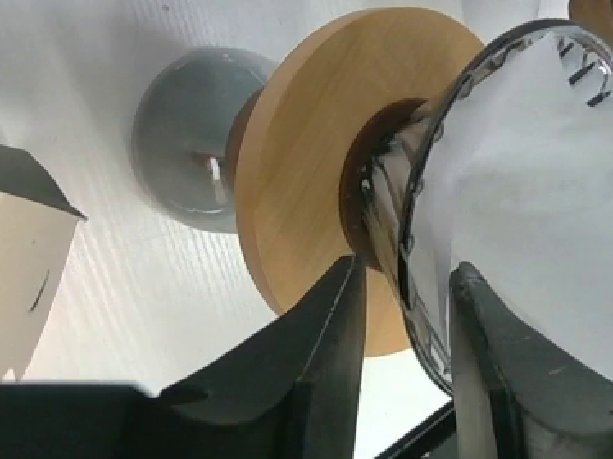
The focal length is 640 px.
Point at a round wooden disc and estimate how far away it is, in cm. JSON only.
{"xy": [371, 59], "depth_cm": 19.6}
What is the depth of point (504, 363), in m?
0.09
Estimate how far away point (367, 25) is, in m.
0.19
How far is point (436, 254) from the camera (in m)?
0.15
